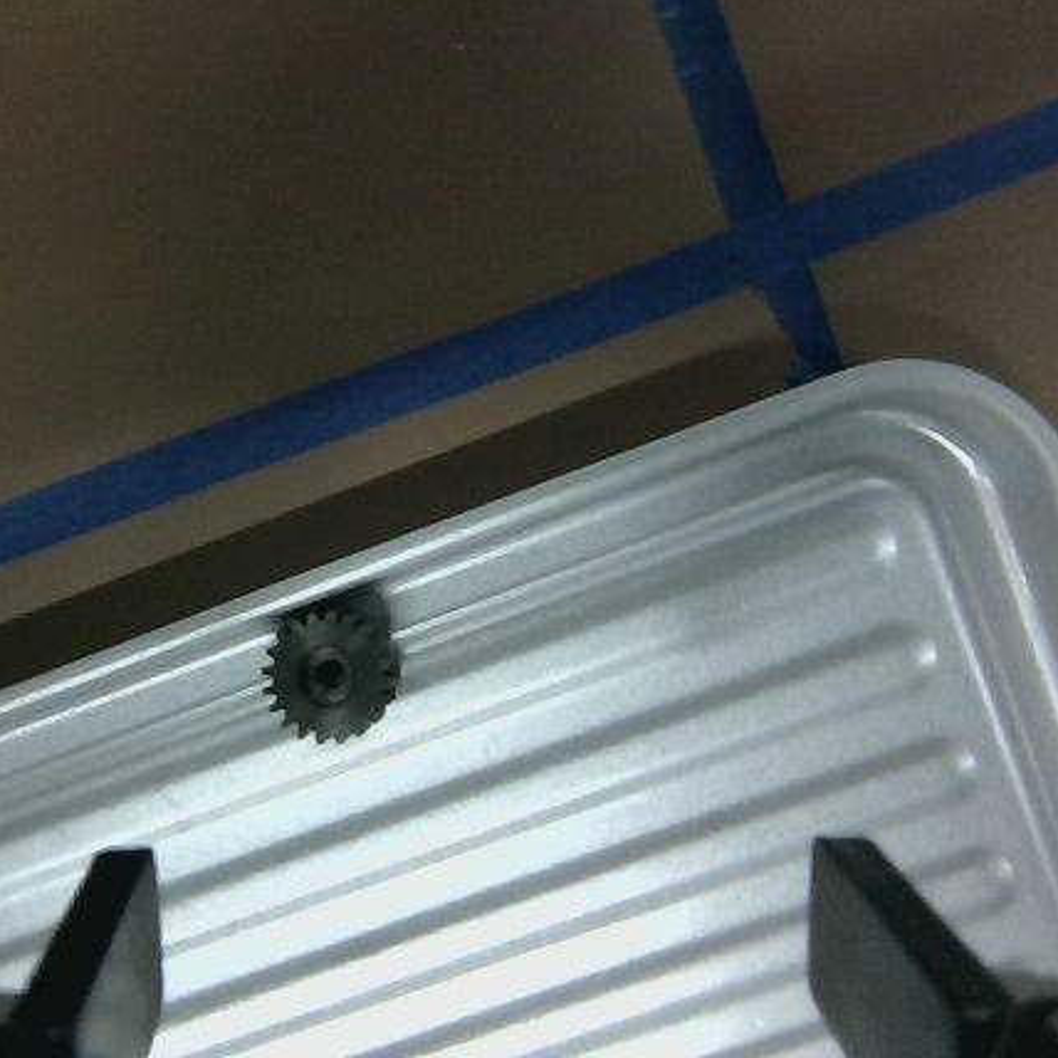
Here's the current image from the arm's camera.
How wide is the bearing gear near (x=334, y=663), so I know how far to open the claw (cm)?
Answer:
2.2 cm.
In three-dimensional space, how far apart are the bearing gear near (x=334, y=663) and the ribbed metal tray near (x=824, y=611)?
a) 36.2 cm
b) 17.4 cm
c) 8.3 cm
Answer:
c
